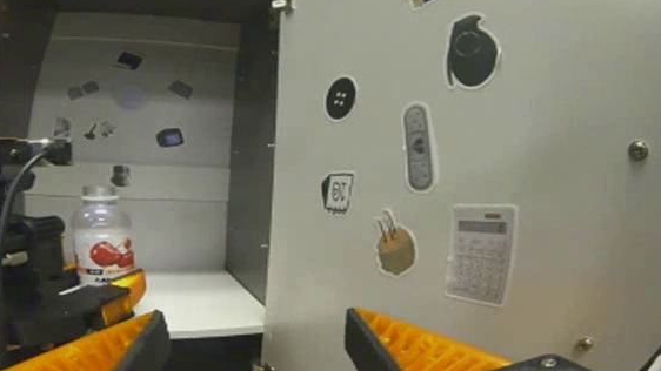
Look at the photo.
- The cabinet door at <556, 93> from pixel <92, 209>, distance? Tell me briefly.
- It's about 16.8 inches.
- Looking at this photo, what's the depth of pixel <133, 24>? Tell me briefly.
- Maybe 24.1 inches.
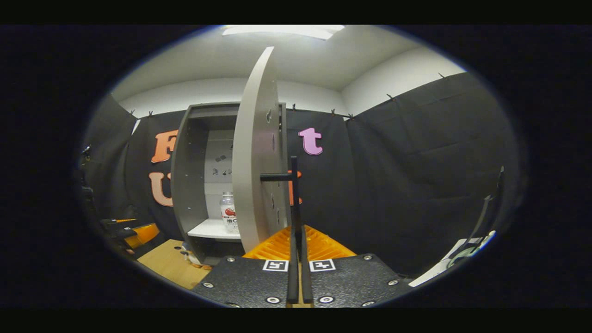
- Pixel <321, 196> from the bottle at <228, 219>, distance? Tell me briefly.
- It's about 29.4 inches.
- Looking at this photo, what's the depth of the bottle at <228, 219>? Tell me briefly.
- Maybe 17.7 inches.
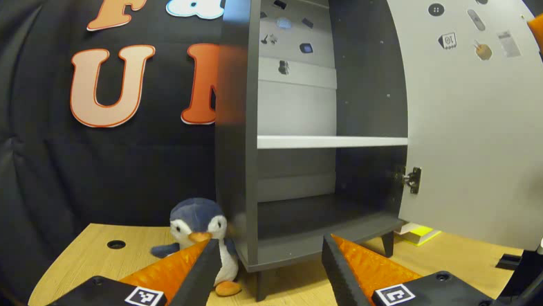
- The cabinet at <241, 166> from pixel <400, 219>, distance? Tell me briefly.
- It's about 14.4 inches.
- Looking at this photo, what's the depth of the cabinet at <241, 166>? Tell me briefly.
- Maybe 11.2 inches.
